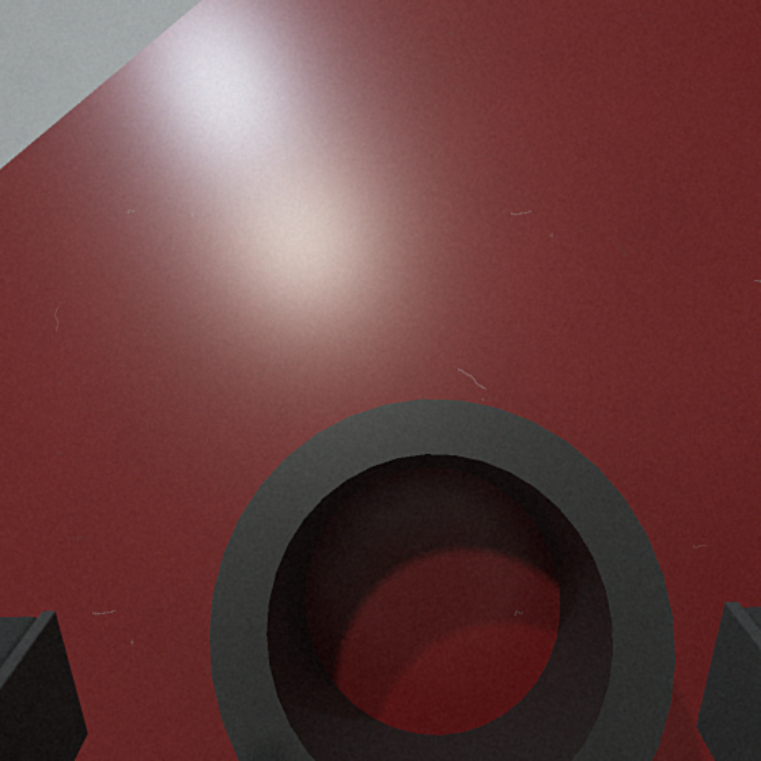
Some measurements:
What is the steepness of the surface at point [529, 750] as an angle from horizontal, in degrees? 90 deg
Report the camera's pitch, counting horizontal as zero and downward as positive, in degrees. 78 deg
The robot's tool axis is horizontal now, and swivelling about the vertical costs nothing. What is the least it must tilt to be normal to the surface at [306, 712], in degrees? 0 deg
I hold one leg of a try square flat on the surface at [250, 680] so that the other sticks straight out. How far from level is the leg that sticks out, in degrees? 90 deg
